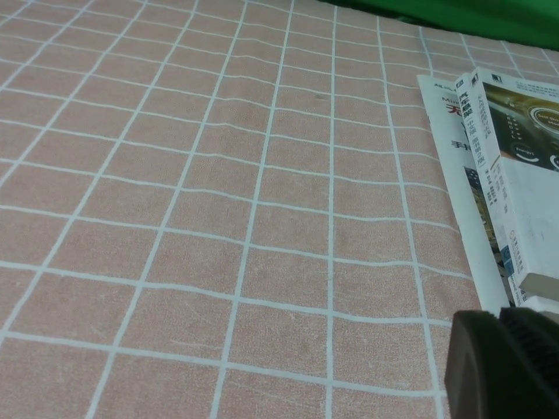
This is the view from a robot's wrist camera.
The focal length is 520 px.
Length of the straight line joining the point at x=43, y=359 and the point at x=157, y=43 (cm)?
Just about 35.4 centimeters.

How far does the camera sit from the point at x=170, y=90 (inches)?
It's 17.8 inches away.

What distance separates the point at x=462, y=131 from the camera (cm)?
43.6 centimeters or so.

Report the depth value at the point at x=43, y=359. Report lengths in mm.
248 millimeters.

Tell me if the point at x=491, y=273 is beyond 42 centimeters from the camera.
no

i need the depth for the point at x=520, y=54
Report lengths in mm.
Maybe 619 millimeters.

